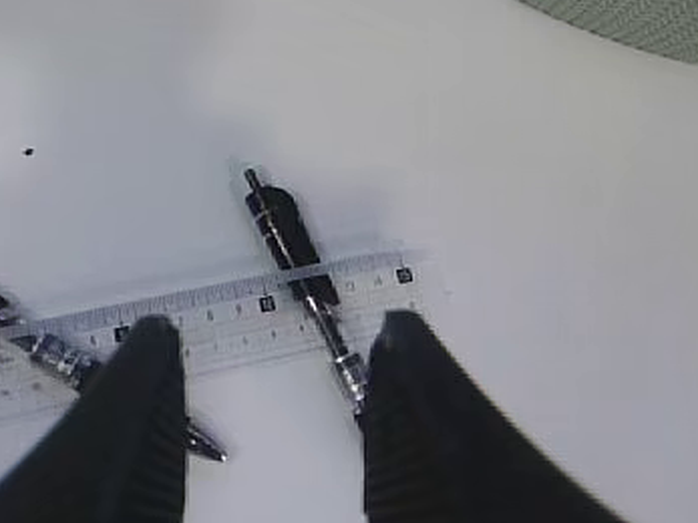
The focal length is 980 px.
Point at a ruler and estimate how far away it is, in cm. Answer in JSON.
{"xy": [234, 324], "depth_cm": 33.5}
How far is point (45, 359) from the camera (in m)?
0.328
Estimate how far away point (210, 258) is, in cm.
35.2
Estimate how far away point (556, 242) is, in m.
0.367
